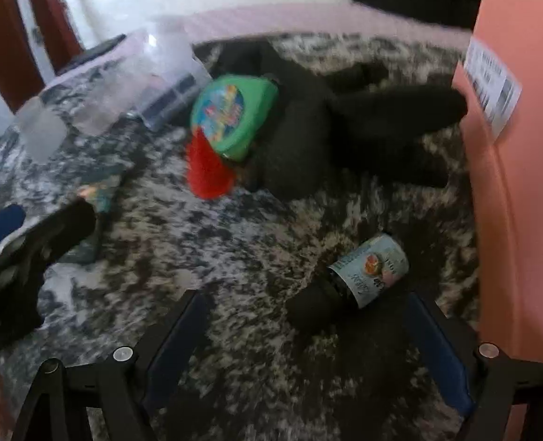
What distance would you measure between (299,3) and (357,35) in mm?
176

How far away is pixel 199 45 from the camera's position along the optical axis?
298 millimetres

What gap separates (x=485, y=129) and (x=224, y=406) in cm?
21.0

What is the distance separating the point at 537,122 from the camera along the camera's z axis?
0.277 ft

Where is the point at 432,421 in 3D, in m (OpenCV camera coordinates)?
(0.069, 0.092, 0.093)

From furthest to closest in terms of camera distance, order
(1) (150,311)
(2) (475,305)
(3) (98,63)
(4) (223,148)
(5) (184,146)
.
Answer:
(3) (98,63)
(5) (184,146)
(4) (223,148)
(1) (150,311)
(2) (475,305)

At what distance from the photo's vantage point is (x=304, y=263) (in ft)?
0.475

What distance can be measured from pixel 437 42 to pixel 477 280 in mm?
285

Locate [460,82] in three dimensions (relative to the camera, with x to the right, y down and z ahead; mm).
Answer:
(146, -110, 174)

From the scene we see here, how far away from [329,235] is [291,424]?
0.318 feet

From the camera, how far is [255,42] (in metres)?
0.198

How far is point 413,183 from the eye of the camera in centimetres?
14.8

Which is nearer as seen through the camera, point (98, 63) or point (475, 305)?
point (475, 305)

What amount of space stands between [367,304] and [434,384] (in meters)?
0.052

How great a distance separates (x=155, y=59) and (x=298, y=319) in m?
0.267

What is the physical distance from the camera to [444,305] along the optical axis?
12.0cm

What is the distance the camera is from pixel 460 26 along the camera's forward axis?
0.273 metres

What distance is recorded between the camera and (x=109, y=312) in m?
0.145

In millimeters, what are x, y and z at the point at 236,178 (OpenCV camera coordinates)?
(-22, -26, 181)

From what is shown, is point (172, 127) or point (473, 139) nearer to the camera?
point (473, 139)

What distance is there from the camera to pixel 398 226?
0.482 ft

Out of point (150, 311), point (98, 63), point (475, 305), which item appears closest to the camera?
point (475, 305)

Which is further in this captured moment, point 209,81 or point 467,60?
point 209,81
